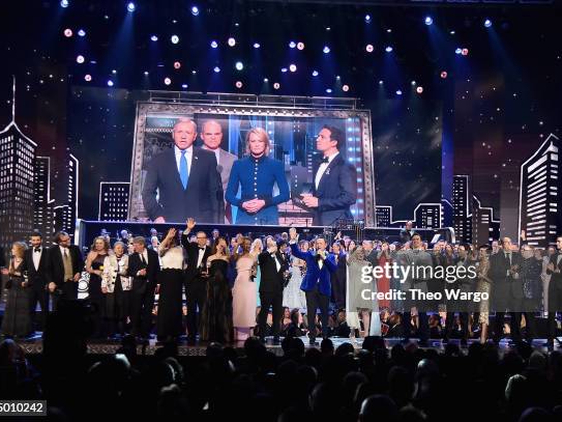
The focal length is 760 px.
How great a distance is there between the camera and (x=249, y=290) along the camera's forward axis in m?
12.3

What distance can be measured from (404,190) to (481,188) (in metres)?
1.72

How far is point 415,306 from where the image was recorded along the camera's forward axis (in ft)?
41.5

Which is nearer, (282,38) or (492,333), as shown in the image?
(492,333)

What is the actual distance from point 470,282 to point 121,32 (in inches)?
362

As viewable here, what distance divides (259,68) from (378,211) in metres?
4.20

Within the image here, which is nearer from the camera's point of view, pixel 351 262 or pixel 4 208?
pixel 351 262

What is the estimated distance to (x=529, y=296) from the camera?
495 inches

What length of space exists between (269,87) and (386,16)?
3.05m

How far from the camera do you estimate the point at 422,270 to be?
41.3 feet

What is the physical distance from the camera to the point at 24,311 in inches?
459

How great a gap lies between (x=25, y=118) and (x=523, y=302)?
10.7 meters

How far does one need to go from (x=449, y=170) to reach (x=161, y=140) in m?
6.55

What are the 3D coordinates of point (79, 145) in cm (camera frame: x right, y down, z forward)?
(-446, -144, 1678)

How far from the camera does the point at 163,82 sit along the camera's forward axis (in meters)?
17.1

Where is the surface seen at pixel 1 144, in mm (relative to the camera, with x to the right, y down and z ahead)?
(-5780, -1370, 15749)

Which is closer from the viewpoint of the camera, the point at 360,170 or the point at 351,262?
the point at 351,262

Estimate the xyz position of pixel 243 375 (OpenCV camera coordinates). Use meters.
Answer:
(-0.25, 1.11, 5.11)

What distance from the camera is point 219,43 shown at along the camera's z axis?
55.5 feet

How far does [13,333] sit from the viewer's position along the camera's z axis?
38.1ft

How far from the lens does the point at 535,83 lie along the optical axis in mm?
16624
